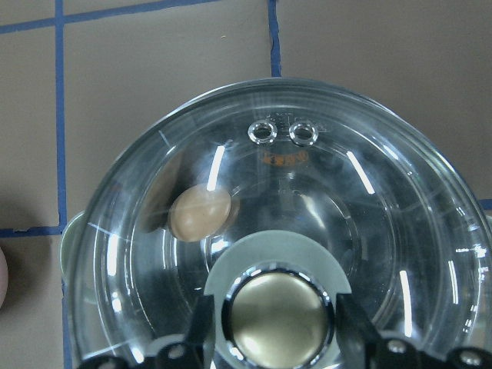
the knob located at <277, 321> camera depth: 5.5 in
